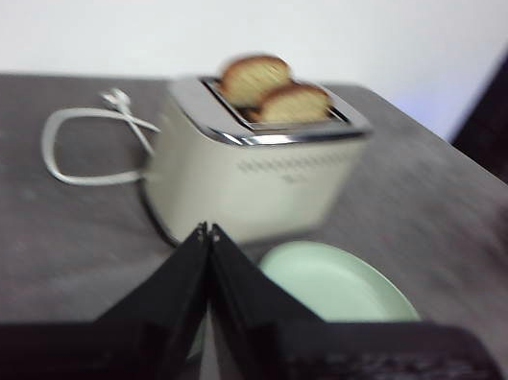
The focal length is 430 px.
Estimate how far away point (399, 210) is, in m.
0.739
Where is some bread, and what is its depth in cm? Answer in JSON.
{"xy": [251, 77], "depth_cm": 52.0}
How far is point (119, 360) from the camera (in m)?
0.052
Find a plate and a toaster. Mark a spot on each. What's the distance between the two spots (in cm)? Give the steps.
Plate: at (329, 279), depth ≈ 54.8 cm
Toaster: at (265, 180), depth ≈ 47.5 cm
Offset in the image plane ≈ 15.7 cm
Depth offset = 54.8 - 47.5 = 7.3 cm
Total distance = √(offset in the image plane² + depth offset²) = √(15.7² + 7.3²) = 17.3 cm
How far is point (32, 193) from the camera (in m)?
0.554
